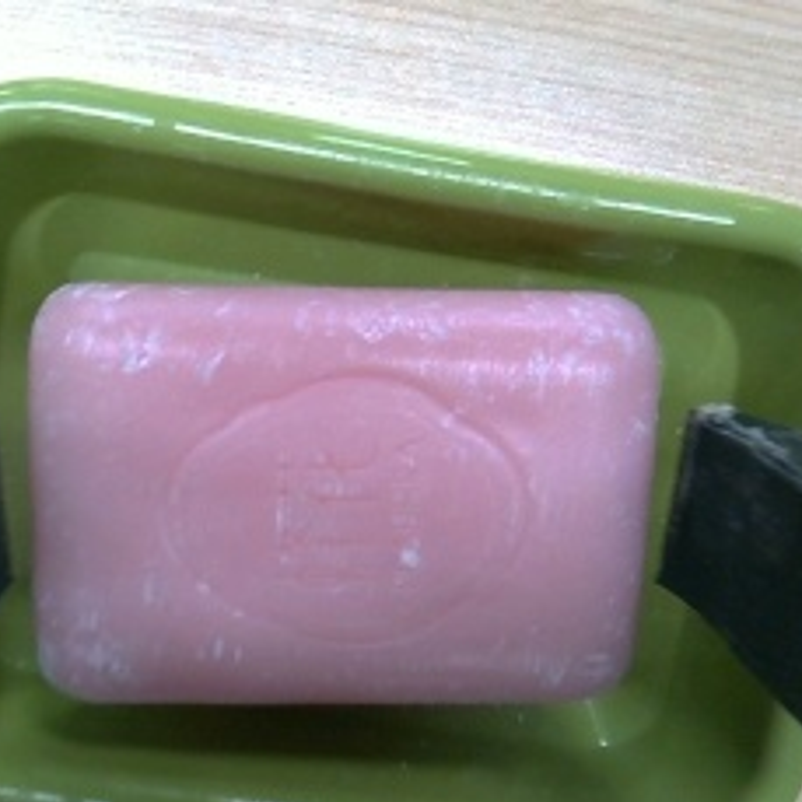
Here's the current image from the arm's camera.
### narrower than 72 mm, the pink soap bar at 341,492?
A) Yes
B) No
A

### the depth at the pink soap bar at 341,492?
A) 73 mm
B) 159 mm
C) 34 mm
A

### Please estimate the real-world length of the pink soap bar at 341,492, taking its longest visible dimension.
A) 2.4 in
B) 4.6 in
A

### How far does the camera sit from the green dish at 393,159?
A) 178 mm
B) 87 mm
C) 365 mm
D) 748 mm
B

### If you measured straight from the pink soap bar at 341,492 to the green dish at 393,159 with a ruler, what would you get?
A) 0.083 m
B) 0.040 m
B

